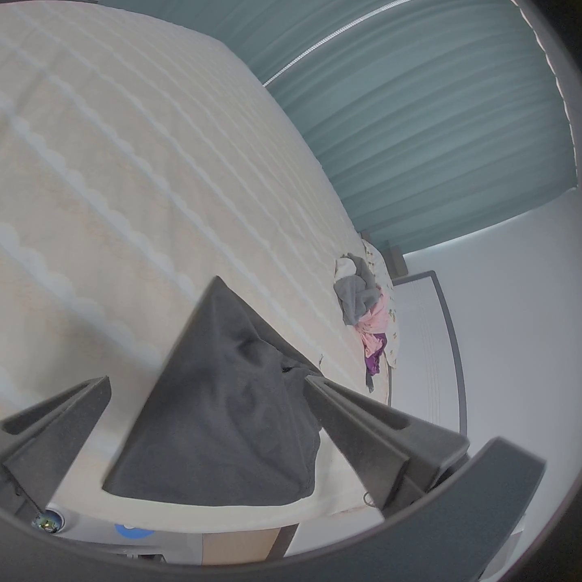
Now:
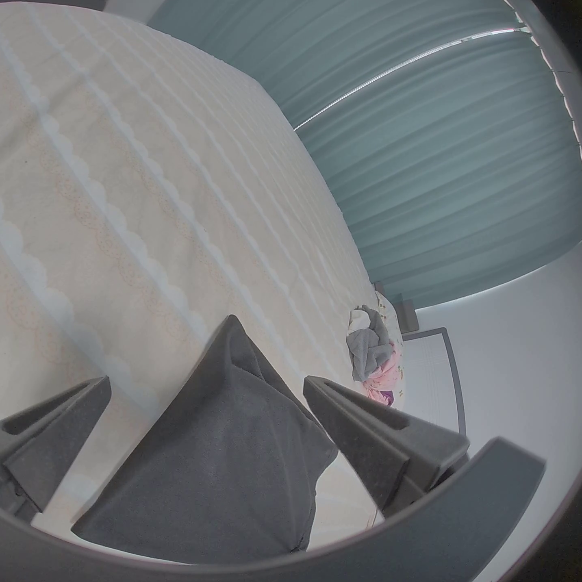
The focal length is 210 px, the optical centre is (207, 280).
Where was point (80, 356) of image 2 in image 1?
[87, 325]
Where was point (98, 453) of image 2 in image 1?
[116, 407]
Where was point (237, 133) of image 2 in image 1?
[203, 98]
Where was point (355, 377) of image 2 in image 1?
[346, 322]
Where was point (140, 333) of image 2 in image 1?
[136, 298]
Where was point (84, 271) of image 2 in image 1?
[78, 252]
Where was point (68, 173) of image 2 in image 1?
[46, 167]
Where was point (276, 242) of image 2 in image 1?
[253, 201]
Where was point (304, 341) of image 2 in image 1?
[290, 290]
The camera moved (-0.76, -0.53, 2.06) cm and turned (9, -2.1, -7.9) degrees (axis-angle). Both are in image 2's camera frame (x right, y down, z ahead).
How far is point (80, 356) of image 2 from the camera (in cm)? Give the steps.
Match in image 1: (87, 325)
Lens distortion: too large to triangulate
Depth ≈ 11.7 cm
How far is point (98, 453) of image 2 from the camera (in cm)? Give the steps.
Match in image 1: (116, 407)
Lens distortion: too large to triangulate
Depth ≈ 10.2 cm
